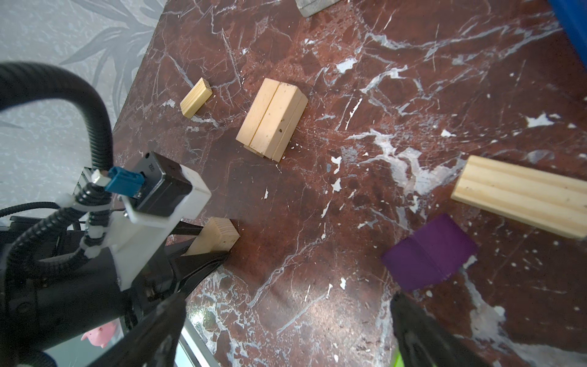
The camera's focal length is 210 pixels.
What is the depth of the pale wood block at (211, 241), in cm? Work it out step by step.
Physical span ≈ 3.3 cm
Edge pixels: (200, 233), (223, 250)
Span in the image = √((223 − 200)² + (250 − 233)²) = 29 px
Distance = focal length × physical span ÷ span in the image = 210 × 3.3 ÷ 29 = 23.9 cm
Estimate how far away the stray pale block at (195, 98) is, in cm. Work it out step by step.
Physical span ≈ 6.4 cm
Edge pixels: (183, 114), (208, 83)
Span in the image = √((208 − 183)² + (114 − 83)²) = 40 px
Distance = focal length × physical span ÷ span in the image = 210 × 6.4 ÷ 40 = 33.6 cm
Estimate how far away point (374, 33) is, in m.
0.214
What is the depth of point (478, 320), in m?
0.135
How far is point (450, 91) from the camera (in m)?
0.169
